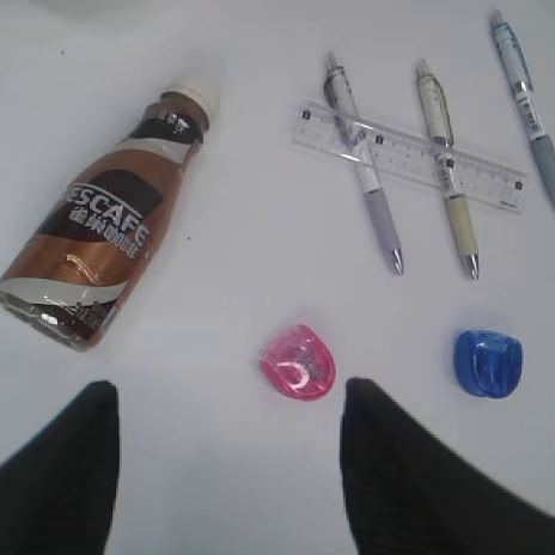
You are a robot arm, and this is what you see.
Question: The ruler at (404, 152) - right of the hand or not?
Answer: yes

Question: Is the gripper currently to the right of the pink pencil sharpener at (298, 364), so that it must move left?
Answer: no

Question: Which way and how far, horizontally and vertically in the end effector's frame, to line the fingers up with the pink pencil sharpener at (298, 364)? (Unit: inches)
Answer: Shift 1.6 inches to the right and 4.0 inches down.

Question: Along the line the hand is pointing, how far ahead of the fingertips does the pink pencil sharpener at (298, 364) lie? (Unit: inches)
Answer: 7.7 inches.

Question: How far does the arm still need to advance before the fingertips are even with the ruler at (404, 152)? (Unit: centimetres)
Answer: Still 28.2 centimetres.

